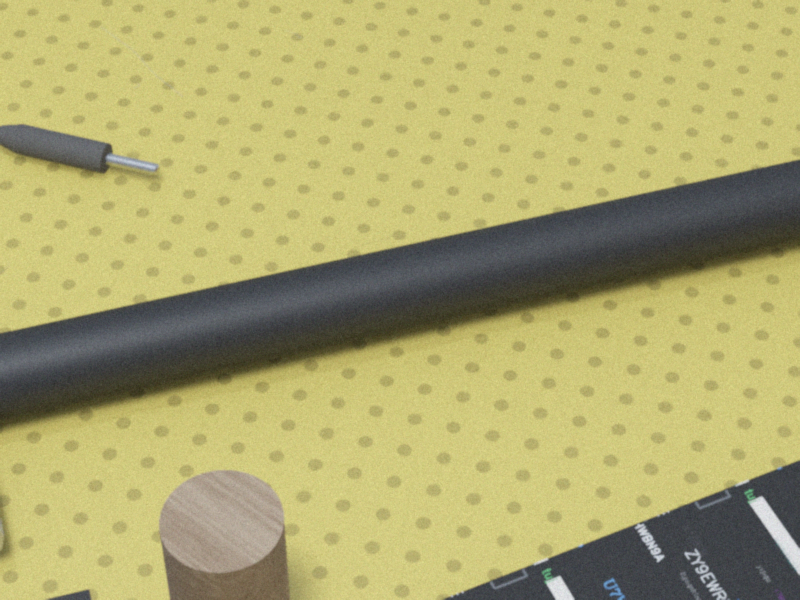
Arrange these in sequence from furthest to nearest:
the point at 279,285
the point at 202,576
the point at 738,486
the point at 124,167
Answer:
the point at 124,167 → the point at 279,285 → the point at 738,486 → the point at 202,576

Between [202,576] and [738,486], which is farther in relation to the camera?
[738,486]

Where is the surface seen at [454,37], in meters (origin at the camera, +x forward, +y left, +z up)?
(0.703, -0.019, 0.091)

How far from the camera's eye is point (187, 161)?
2.176 feet

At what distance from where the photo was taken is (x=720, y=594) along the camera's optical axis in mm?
532

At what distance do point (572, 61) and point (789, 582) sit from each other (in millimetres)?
228

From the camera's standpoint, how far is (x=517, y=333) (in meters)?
0.615

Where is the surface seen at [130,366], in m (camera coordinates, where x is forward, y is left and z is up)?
(0.582, 0.077, -0.019)

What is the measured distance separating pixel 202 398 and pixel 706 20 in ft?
0.772

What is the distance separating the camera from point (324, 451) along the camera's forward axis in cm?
58.6

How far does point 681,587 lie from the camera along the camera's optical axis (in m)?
0.533

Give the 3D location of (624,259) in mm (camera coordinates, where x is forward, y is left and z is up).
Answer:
(612, -67, 12)

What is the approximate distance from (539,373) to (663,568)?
0.088 metres

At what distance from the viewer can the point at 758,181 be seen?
2.040 feet

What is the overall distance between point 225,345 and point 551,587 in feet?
0.400

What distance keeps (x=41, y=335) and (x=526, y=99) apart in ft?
0.633

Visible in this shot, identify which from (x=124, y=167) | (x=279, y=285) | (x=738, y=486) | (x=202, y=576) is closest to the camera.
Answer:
(x=202, y=576)

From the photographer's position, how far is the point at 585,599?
0.531m

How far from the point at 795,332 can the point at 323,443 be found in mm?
148

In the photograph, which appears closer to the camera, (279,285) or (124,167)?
(279,285)

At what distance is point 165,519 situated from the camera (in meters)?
0.503

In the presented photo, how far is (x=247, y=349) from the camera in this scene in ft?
1.938
